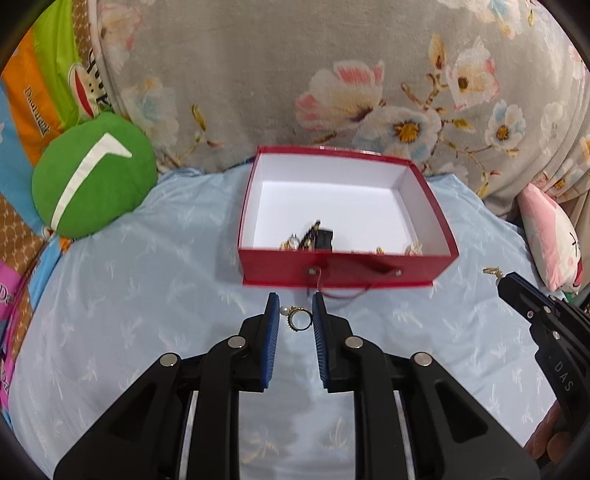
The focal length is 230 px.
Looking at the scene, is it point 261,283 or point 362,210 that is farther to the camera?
point 362,210

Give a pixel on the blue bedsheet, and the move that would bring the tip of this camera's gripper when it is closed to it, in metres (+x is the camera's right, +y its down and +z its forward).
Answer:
[128,313], offset (-0.259, 0.080, 0.140)

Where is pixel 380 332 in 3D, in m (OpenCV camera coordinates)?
(0.122, 0.131, 0.289)

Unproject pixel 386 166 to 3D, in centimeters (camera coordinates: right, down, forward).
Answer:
(19.6, -15.7, 44.1)

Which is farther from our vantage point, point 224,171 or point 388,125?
point 224,171

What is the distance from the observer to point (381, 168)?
1.464 feet

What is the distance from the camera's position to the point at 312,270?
300 millimetres

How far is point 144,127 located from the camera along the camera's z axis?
1.434ft

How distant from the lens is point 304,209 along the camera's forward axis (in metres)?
0.437

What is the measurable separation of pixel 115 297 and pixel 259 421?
29.8 centimetres

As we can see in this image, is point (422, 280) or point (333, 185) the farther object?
point (333, 185)

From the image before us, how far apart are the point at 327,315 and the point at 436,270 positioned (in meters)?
0.302

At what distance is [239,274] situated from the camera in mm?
348

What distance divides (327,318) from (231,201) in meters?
0.405

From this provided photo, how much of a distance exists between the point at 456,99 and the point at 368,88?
22.1 cm

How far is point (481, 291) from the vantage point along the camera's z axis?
13.34 inches

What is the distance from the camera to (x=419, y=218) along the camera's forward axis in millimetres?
404

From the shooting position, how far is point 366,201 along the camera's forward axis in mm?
463
